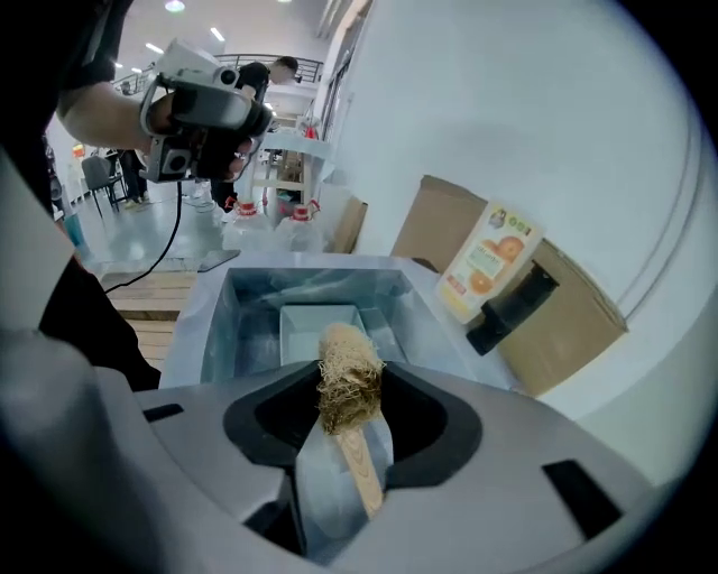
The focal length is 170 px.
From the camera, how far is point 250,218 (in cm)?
68.4

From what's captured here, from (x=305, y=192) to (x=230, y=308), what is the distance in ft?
3.544

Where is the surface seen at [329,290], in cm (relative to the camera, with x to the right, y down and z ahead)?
(-5.7, 1.8, 34.0)

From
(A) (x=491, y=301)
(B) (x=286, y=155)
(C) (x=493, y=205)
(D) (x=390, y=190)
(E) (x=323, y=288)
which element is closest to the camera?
(A) (x=491, y=301)

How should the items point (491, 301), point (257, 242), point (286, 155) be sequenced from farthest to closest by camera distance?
1. point (286, 155)
2. point (257, 242)
3. point (491, 301)

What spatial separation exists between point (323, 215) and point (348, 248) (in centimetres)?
27.4

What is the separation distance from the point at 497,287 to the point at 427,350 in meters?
0.162

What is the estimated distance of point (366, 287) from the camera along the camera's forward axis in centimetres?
36.8

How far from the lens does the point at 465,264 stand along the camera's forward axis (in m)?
0.256

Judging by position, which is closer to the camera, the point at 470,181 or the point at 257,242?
the point at 470,181

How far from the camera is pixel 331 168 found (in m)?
0.948

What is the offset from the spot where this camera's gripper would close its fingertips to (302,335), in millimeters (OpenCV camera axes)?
(-104, 56, 216)

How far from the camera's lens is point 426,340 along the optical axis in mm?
291

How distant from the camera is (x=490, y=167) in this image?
0.956ft

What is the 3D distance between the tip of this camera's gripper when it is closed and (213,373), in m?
0.183

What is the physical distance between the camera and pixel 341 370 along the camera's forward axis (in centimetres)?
8.1

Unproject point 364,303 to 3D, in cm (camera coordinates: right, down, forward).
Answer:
(1.6, 5.2, 40.6)

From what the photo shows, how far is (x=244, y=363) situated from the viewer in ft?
0.783

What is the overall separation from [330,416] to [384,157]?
36.21 inches

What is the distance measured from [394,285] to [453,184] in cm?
32.4

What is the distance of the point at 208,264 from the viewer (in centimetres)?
22.4

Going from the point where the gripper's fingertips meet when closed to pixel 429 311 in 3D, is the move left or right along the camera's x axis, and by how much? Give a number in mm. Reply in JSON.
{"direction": "right", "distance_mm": 138}

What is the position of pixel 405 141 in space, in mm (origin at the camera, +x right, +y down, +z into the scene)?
(194, -566, 551)

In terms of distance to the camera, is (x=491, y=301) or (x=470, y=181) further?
(x=470, y=181)

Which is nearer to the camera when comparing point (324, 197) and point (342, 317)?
point (342, 317)

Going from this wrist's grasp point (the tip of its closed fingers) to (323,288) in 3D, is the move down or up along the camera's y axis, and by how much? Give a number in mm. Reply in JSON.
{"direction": "up", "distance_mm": 40}

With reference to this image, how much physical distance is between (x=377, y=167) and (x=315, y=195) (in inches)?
18.00
